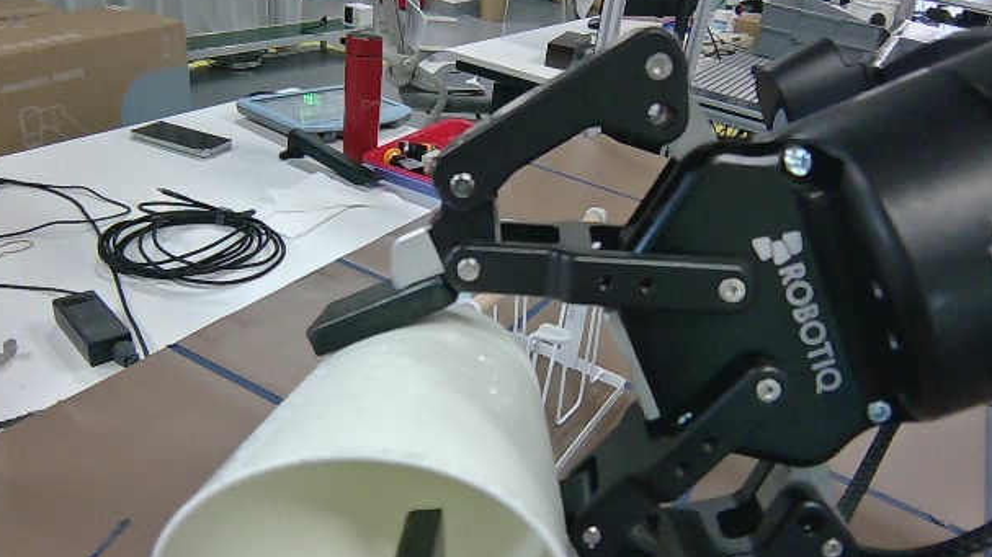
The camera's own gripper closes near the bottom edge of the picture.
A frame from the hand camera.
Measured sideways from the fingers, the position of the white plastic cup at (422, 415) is 1 in left.
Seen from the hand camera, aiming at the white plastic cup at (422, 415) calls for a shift up.
